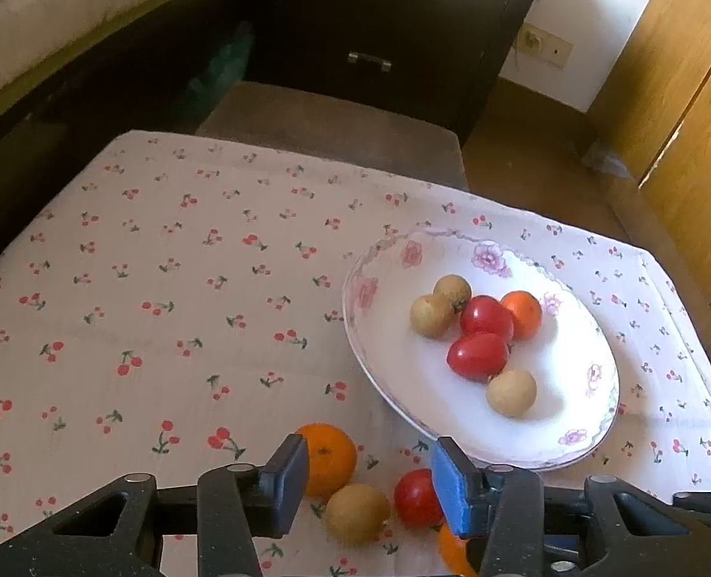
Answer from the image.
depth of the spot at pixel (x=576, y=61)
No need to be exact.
roughly 48 inches
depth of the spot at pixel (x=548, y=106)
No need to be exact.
roughly 52 inches
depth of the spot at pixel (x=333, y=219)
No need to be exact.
roughly 15 inches
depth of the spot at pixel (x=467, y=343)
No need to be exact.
roughly 10 inches
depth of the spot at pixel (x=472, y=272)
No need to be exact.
roughly 13 inches
